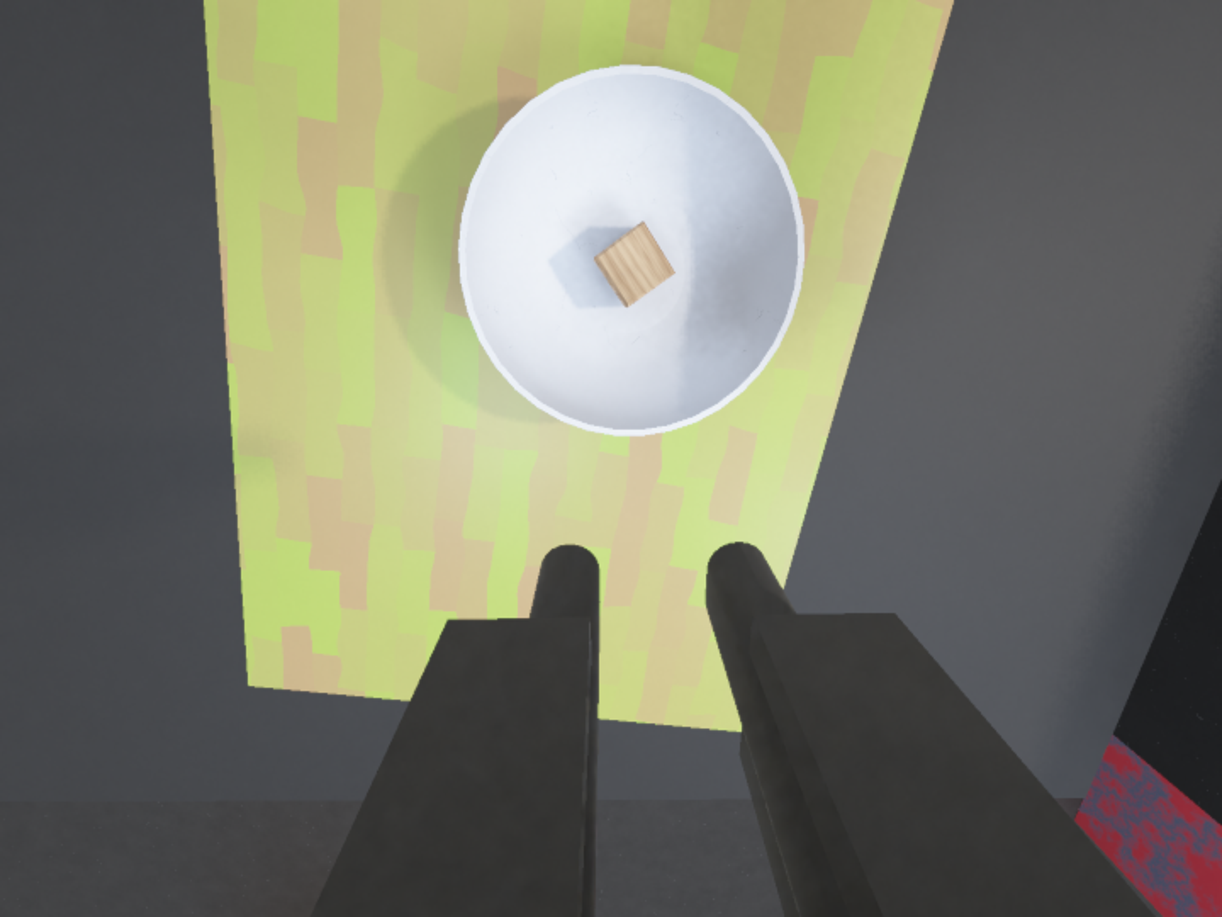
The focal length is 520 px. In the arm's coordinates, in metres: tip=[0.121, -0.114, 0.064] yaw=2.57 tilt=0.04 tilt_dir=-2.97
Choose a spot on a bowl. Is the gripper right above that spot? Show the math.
Bowl: pixel (591, 196)
Spot straight below the gripper: (619, 428)
Error right in the image ≈ -0.011 m
Error up in the image ≈ 0.115 m
Image right, in the arm's axes = (cos(yaw), sin(yaw)) = (cos(2.57), sin(2.57)) = (-0.841, 0.541)
Image up, in the arm's axes = (-sin(yaw), cos(yaw)) = (-0.541, -0.841)
Move = error right * image right + error up * image up = -0.011 * (-0.841, 0.541) + 0.115 * (-0.541, -0.841) = (-0.053, -0.103) m
New position = tip + move = (0.121, -0.114) + (-0.053, -0.103) = (0.068, -0.217) m
Distance to move = sqrt((-0.053)^2 + (-0.103)^2) = 0.116 m
Lined up (within 0.02 m)? 0.116 >= 0.02, so no
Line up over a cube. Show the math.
Cube: pixel (633, 265)
Spot straight below the gripper: (619, 428)
Error right in the image ≈ 0.009 m
Error up in the image ≈ 0.080 m
Image right, in the arm's axes = (cos(yaw), sin(yaw)) = (cos(2.57), sin(2.57)) = (-0.841, 0.541)
Image up, in the arm's axes = (-sin(yaw), cos(yaw)) = (-0.541, -0.841)
Move = error right * image right + error up * image up = 0.009 * (-0.841, 0.541) + 0.080 * (-0.541, -0.841) = (-0.051, -0.062) m
New position = tip + move = (0.121, -0.114) + (-0.051, -0.062) = (0.070, -0.176) m
Distance to move = sqrt((-0.051)^2 + (-0.062)^2) = 0.080 m
Lined up before moving (within 0.02 m)? 0.080 >= 0.02, so no
